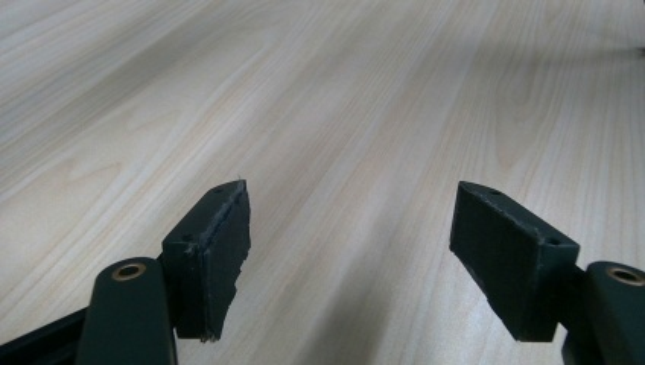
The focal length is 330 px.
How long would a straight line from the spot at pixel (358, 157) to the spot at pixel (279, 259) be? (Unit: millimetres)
66 millimetres

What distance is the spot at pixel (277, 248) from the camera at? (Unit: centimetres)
14.3 centimetres

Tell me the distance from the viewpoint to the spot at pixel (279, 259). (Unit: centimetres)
14.0 centimetres

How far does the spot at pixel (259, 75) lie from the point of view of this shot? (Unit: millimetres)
200 millimetres

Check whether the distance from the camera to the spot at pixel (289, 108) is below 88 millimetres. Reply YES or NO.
NO

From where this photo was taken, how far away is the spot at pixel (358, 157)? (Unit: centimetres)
17.0 centimetres

